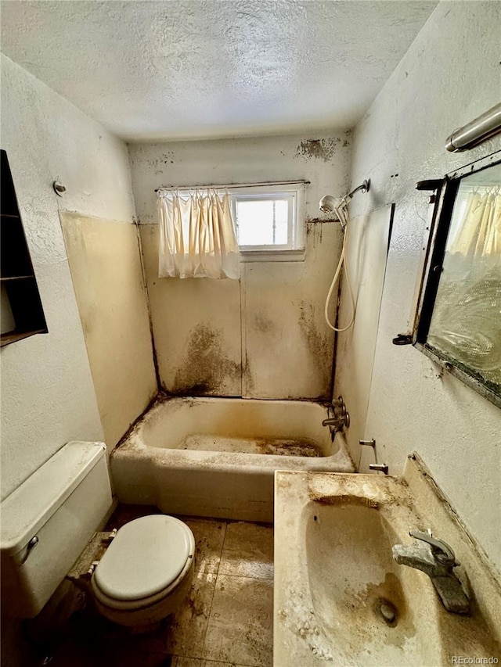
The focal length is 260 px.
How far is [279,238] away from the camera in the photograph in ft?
6.45

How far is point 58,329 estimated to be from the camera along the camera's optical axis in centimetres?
123

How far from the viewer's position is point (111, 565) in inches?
41.7

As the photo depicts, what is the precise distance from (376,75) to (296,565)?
185 centimetres

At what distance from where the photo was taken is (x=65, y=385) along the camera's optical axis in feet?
4.18

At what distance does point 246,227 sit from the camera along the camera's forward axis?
198 cm

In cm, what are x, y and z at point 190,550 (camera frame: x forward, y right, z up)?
(113, -26, -93)

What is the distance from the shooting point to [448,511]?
718 millimetres

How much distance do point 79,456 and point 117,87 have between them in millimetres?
1683

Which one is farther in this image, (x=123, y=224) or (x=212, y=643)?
(x=123, y=224)

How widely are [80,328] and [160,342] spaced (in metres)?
0.88

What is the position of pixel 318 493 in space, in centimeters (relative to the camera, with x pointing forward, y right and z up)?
(91, 24, -55)

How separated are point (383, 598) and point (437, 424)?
523 millimetres

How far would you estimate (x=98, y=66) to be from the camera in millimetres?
1049

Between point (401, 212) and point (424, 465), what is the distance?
0.93 metres

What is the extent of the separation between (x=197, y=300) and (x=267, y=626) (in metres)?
1.90

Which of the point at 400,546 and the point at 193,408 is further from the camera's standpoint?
the point at 193,408

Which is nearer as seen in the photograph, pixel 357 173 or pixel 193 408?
pixel 357 173

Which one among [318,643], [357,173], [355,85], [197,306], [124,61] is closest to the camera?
[318,643]

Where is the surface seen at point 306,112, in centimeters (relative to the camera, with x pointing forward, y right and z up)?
(147, 31, 123)

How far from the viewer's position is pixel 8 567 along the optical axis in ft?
2.80

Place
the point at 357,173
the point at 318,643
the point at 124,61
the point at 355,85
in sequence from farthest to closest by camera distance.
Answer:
1. the point at 357,173
2. the point at 355,85
3. the point at 124,61
4. the point at 318,643

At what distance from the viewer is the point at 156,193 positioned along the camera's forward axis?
6.24 feet
